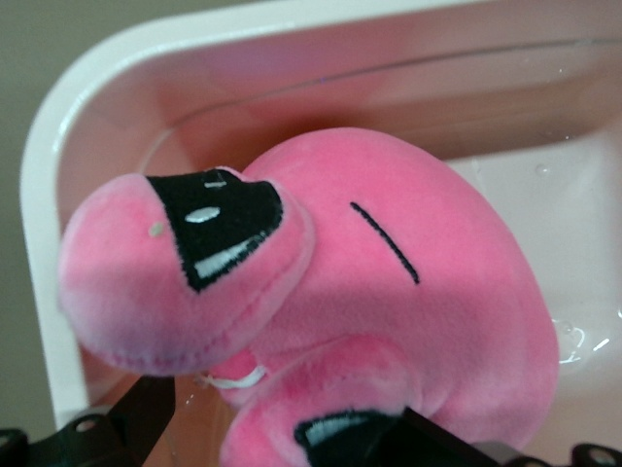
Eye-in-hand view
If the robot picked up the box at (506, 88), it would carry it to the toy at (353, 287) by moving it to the left in the frame.
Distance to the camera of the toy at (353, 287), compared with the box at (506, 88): closer.
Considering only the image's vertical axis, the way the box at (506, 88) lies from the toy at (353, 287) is up.
